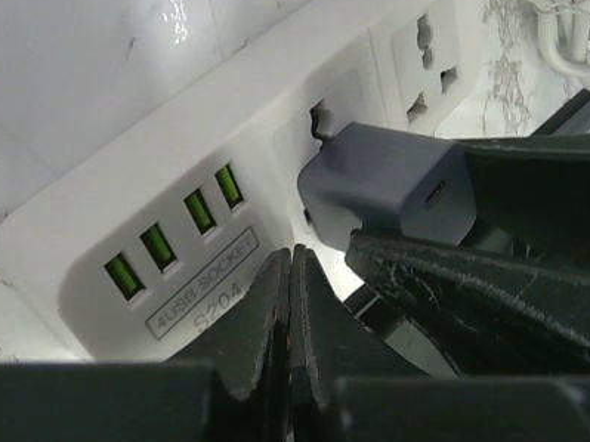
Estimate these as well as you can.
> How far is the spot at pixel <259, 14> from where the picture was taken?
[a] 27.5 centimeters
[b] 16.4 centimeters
[b] 16.4 centimeters
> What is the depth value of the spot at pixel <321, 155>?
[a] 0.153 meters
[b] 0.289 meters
[a] 0.153 meters
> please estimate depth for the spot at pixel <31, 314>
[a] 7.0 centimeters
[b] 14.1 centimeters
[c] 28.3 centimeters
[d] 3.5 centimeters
[b] 14.1 centimeters
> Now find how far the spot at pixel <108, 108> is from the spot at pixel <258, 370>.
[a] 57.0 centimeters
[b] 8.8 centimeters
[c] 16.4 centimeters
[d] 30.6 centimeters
[b] 8.8 centimeters
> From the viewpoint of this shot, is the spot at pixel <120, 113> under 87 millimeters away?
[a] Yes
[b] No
[b] No
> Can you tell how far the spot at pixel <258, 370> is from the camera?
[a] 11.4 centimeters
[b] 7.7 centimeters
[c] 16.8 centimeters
[b] 7.7 centimeters
